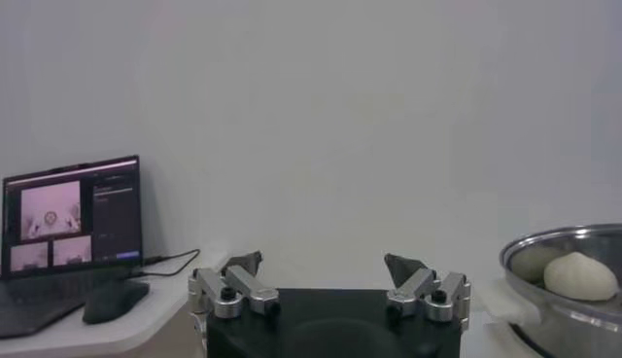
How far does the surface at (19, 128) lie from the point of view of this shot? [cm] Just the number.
78.1

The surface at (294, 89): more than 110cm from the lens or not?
no

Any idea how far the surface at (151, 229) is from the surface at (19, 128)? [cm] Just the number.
41.4

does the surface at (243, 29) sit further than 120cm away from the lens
no

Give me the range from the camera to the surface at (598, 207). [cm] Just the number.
64.1

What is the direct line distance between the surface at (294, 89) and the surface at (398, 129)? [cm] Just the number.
24.3

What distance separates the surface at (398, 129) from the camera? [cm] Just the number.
68.8

